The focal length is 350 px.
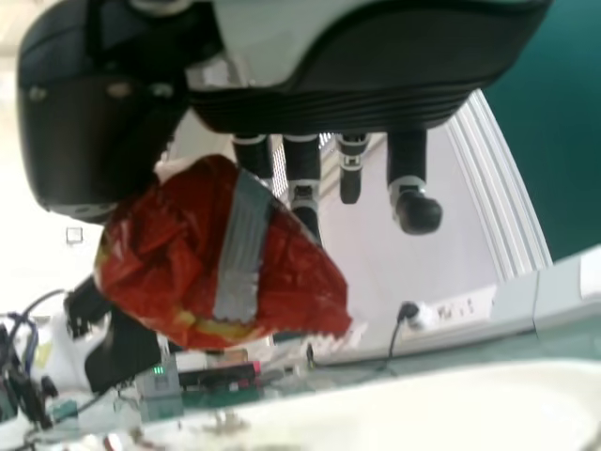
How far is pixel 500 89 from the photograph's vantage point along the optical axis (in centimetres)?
64.5

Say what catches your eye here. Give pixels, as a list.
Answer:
- pale plate (451,409)
- crinkled packet (217,255)
